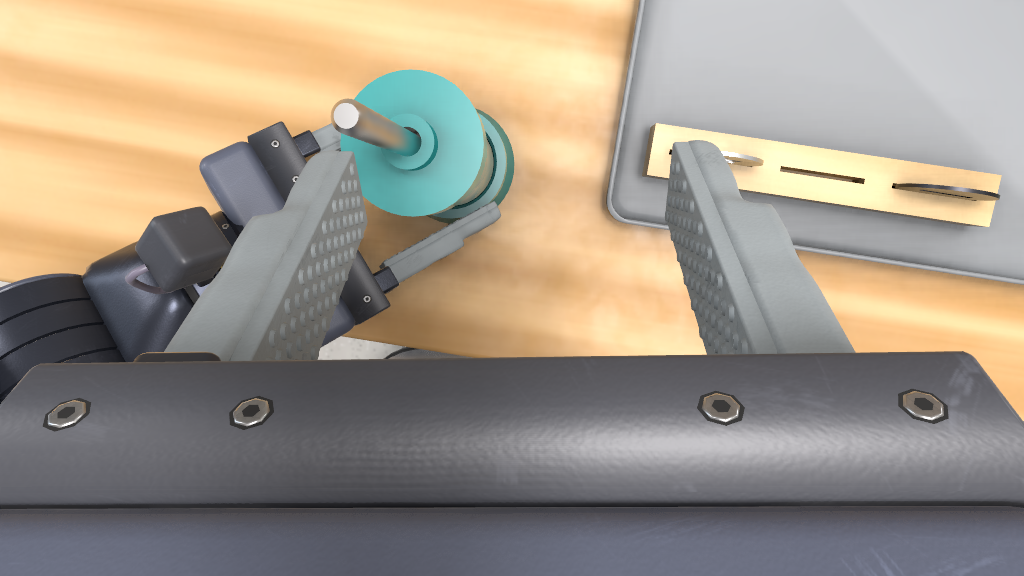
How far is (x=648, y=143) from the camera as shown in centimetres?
41.1

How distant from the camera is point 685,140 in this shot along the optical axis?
39.4 centimetres

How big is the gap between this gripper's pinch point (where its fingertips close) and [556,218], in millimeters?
267

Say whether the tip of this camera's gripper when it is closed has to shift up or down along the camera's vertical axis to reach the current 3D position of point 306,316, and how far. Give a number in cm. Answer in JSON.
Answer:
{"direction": "down", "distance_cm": 3.0}

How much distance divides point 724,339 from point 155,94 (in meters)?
0.43

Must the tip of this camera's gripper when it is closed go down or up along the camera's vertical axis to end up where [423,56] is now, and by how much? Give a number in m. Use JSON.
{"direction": "up", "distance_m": 0.118}

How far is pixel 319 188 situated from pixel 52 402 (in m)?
0.08

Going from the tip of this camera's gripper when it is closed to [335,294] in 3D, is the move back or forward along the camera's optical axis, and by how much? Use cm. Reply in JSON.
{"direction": "back", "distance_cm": 2.2}

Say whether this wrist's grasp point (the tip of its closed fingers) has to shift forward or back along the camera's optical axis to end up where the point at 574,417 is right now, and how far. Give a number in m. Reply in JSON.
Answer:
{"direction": "back", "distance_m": 0.091}

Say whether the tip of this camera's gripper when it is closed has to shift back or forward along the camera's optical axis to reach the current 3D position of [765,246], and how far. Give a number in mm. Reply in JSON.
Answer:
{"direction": "back", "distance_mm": 45}

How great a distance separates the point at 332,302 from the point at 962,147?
0.42m

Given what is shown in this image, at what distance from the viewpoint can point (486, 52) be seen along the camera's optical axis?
0.42 metres

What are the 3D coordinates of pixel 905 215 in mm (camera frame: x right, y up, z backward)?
(235, 43, -404)

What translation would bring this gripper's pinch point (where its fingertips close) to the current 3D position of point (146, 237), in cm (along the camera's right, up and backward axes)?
(-14.2, -0.5, -10.0)

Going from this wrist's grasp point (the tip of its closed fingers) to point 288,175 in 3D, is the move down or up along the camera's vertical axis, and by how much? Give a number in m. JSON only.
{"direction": "up", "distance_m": 0.033}

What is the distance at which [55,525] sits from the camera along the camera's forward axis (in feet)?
0.20

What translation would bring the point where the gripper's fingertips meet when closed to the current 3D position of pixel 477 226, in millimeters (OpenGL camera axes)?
(-20, 10, -228)

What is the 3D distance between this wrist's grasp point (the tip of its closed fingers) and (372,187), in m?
0.14

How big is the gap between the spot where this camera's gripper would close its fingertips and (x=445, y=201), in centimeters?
12.5

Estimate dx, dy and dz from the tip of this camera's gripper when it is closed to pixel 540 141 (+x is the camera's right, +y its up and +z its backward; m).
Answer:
(0.017, 0.066, -0.259)
